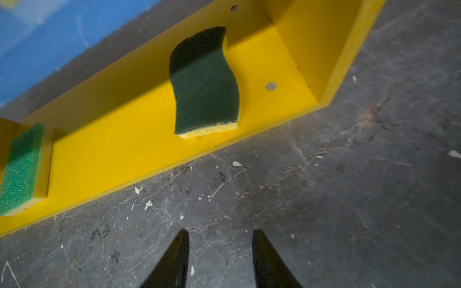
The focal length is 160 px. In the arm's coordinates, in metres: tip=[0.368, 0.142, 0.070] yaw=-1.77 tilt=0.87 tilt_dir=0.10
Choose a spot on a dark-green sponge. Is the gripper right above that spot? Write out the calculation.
Dark-green sponge: pixel (202, 79)
Going straight down, the gripper lands at: (240, 225)
Offset right in the picture ~ -0.026 m
Offset up in the picture ~ 0.132 m
Picture right, in the arm's axes = (cos(yaw), sin(yaw)) = (cos(-1.77), sin(-1.77)) = (-0.198, -0.980)
Picture up, in the arm's axes = (-sin(yaw), cos(yaw)) = (0.980, -0.198)
Move = offset right * picture right + offset up * picture up = -0.026 * (-0.198, -0.980) + 0.132 * (0.980, -0.198) = (0.135, -0.001) m
Target = tip + move = (0.368, 0.142) + (0.135, -0.001) = (0.503, 0.141) m
Length of the move = sqrt(0.135**2 + (-0.001)**2) = 0.135 m
Lined up (within 0.02 m)? 0.135 >= 0.02, so no
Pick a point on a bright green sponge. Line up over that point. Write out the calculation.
Bright green sponge: pixel (37, 136)
Going straight down, the gripper lands at: (240, 225)
Offset right in the picture ~ -0.301 m
Offset up in the picture ~ 0.113 m
Picture right, in the arm's axes = (cos(yaw), sin(yaw)) = (cos(-1.77), sin(-1.77)) = (-0.198, -0.980)
Picture up, in the arm's axes = (-sin(yaw), cos(yaw)) = (0.980, -0.198)
Move = offset right * picture right + offset up * picture up = -0.301 * (-0.198, -0.980) + 0.113 * (0.980, -0.198) = (0.170, 0.273) m
Target = tip + move = (0.368, 0.142) + (0.170, 0.273) = (0.538, 0.415) m
Length of the move = sqrt(0.170**2 + 0.273**2) = 0.322 m
Lined up before moving (within 0.02 m)? 0.322 >= 0.02, so no
